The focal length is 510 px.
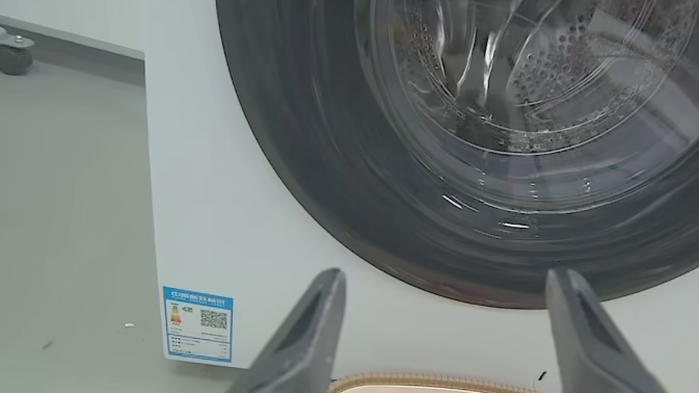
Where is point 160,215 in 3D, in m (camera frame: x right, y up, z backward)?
(-0.167, -0.019, -0.488)

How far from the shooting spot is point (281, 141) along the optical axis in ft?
1.327

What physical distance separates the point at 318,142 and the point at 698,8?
0.316m

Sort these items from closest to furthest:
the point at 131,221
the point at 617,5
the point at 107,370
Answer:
the point at 617,5, the point at 107,370, the point at 131,221

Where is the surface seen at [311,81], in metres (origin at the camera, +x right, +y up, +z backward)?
(-0.025, 0.082, -0.387)

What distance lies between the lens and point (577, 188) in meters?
0.441

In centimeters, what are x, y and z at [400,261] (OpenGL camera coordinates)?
(4.5, -5.7, -44.2)

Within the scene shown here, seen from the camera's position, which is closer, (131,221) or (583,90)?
(583,90)

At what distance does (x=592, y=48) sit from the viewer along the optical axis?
41.0 centimetres

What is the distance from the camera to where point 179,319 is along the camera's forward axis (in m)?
0.564

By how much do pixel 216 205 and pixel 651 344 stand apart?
498 mm

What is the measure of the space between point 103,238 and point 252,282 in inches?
15.12

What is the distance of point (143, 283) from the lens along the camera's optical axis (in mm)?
734

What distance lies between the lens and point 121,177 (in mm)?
934

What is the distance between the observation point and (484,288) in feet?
1.472

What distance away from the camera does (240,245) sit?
495mm

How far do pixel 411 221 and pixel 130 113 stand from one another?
85.8 centimetres

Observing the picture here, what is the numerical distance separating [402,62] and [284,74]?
96mm

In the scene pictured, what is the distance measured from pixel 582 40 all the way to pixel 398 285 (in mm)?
278

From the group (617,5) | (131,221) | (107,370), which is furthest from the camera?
(131,221)

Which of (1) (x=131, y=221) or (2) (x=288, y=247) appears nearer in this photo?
(2) (x=288, y=247)

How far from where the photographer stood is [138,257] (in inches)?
30.66

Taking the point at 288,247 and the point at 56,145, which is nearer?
the point at 288,247
